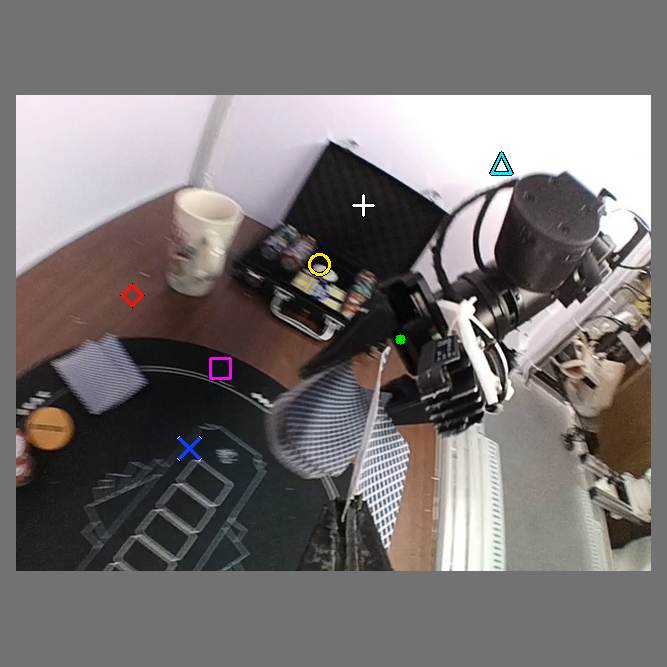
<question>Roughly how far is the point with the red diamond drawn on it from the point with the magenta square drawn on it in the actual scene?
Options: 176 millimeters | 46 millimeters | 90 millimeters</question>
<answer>176 millimeters</answer>
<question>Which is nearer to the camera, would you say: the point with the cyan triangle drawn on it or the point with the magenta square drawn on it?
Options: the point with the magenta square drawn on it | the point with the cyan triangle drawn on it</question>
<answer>the point with the magenta square drawn on it</answer>
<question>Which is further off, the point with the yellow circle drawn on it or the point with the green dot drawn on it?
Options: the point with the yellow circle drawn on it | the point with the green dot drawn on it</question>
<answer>the point with the yellow circle drawn on it</answer>
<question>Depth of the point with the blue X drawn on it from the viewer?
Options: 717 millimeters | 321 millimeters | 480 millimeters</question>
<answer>321 millimeters</answer>
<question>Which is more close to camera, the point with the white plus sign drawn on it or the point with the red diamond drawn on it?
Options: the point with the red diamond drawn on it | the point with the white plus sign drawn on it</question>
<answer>the point with the red diamond drawn on it</answer>
